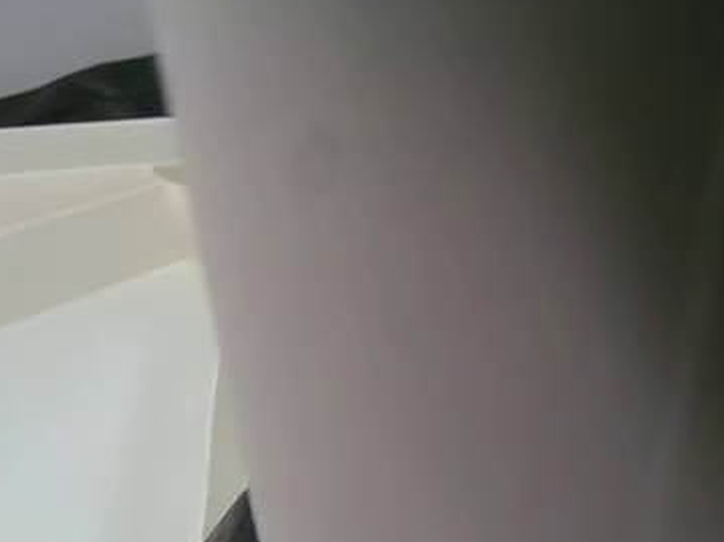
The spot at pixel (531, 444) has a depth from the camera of 0.05 m.
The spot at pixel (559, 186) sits 0.04 m from the camera.
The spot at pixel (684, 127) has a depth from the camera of 0.04 m.
